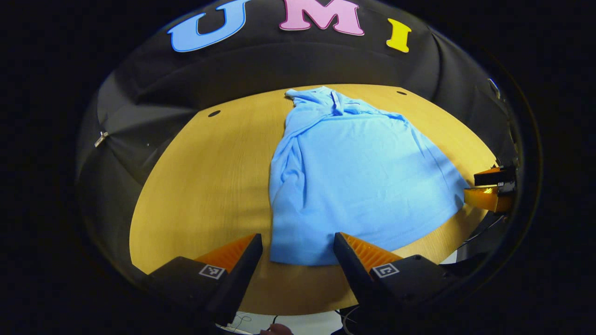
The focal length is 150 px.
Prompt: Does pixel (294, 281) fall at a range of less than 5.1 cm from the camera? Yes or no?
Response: no

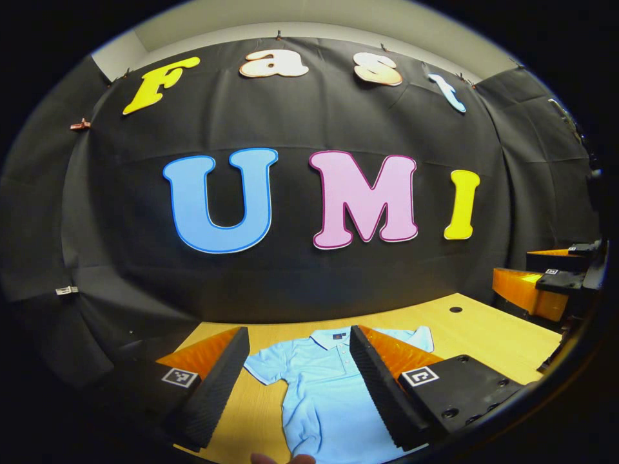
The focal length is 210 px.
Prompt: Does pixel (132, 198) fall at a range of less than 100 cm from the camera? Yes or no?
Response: yes

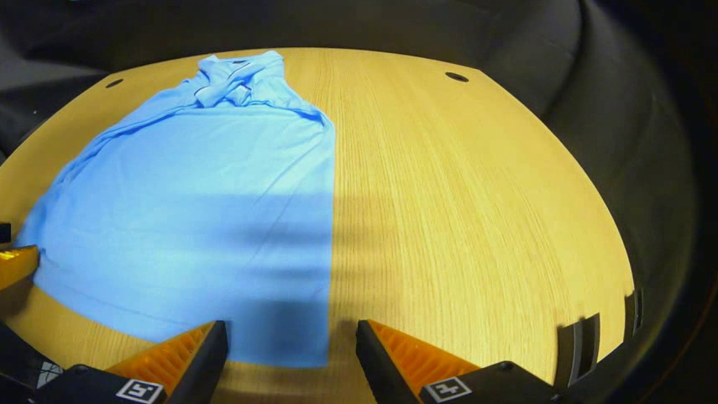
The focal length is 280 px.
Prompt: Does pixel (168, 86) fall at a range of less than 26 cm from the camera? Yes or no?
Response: no

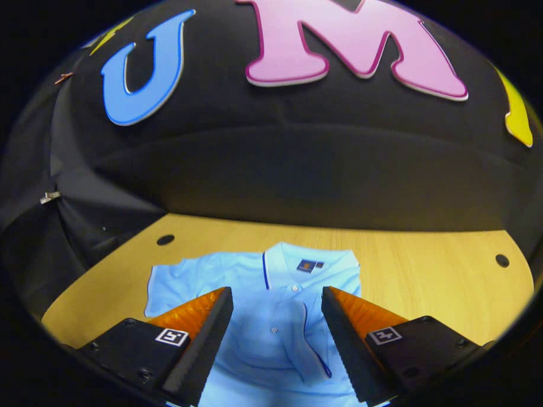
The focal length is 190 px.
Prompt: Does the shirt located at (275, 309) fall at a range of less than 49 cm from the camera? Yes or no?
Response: yes

